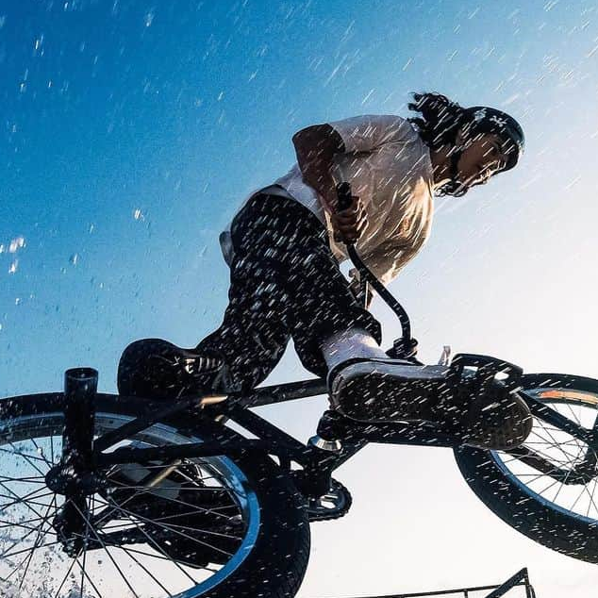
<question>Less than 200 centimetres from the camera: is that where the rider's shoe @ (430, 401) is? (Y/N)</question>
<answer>Y</answer>
